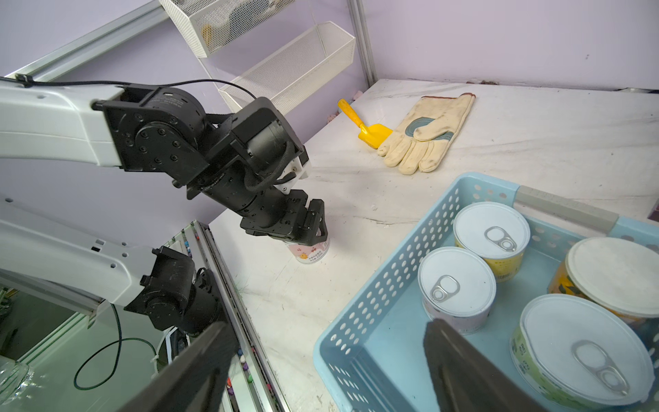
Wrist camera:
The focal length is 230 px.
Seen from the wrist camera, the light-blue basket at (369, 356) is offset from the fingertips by 54 mm right.
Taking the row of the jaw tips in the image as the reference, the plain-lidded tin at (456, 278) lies above it.
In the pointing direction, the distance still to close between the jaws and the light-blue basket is 117 mm.
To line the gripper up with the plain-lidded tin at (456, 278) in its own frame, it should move 144 mm right and 97 mm down.
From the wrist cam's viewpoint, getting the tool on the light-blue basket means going down.
